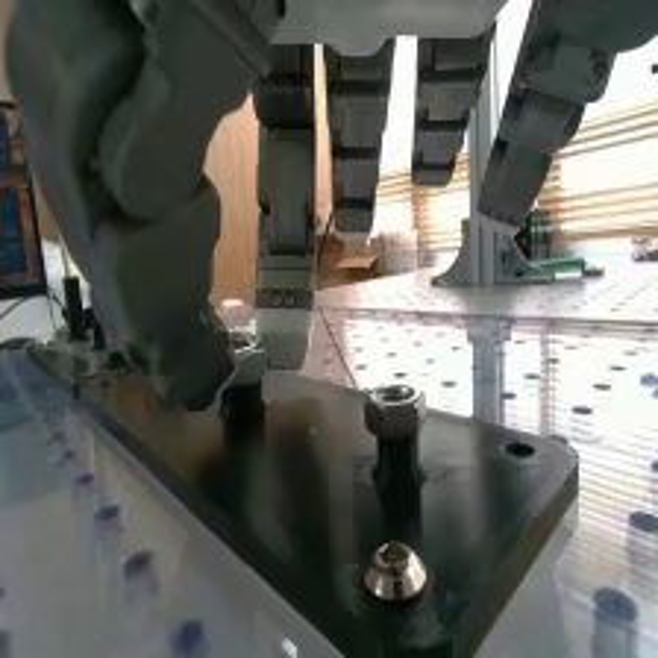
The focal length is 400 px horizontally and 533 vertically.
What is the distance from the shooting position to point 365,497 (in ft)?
0.279

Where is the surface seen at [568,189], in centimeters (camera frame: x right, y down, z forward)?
(134.8, -59.9, 228.8)

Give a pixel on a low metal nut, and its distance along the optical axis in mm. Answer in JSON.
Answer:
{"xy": [395, 571], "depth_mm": 61}

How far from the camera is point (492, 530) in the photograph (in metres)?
0.072

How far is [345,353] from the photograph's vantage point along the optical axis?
0.762ft

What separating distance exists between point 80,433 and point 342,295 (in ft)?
1.314

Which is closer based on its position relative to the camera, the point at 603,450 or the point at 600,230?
the point at 603,450

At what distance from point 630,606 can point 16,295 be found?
1083 millimetres

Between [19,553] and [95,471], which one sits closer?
[19,553]

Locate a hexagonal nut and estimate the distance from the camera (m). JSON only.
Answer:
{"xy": [395, 403], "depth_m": 0.086}

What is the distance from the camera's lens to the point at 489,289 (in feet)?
1.436

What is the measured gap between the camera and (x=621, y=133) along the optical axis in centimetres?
209.6

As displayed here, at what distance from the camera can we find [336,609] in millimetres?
61

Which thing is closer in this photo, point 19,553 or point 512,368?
point 19,553

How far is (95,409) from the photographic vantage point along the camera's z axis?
168 mm

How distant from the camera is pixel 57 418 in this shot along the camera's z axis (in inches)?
6.96

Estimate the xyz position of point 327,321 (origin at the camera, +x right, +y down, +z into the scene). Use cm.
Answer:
(-0.5, -0.4, 35.1)

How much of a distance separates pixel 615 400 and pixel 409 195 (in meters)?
3.245

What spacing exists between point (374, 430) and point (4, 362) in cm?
34.4
